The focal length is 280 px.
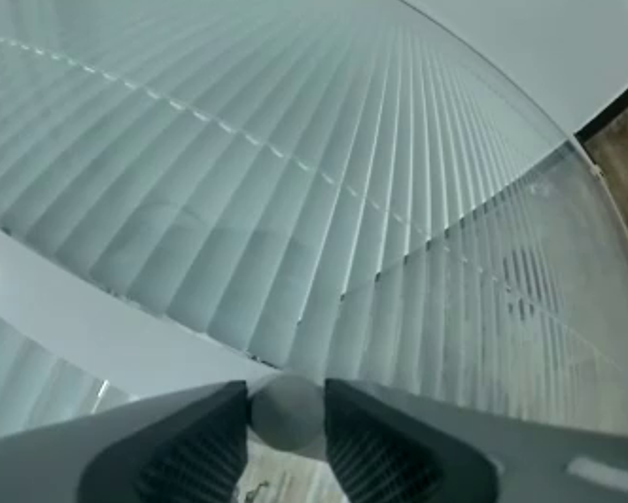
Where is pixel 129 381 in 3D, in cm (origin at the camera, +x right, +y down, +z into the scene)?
(-6.7, 4.9, 8.8)

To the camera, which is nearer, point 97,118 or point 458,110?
point 97,118

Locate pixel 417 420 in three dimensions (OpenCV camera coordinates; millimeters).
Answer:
(26, 42, 64)

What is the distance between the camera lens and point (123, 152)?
0.156m

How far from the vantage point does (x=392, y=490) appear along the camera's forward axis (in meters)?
0.064

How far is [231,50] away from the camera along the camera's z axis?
251 millimetres

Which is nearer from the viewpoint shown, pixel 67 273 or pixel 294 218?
pixel 67 273

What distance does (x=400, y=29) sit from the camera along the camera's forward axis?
19.78 inches

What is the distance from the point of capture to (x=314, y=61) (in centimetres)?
30.3

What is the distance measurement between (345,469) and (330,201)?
16.8 cm

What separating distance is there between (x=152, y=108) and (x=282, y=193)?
12.0cm

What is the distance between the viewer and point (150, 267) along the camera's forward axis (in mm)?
135

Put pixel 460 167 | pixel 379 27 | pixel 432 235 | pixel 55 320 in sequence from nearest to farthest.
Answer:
1. pixel 55 320
2. pixel 432 235
3. pixel 460 167
4. pixel 379 27

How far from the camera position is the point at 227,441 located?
3.22 inches

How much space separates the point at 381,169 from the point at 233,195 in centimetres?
14.6

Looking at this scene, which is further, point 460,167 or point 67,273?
point 460,167

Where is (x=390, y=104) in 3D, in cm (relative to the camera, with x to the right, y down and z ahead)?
(9.7, -18.2, 32.8)

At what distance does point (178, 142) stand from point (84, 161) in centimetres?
6.4

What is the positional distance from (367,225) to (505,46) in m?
0.919

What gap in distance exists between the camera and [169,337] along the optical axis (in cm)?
10.2

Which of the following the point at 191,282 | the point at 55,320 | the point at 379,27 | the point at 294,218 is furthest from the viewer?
the point at 379,27

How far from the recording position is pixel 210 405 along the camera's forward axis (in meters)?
0.077

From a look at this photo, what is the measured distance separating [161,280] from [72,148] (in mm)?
111
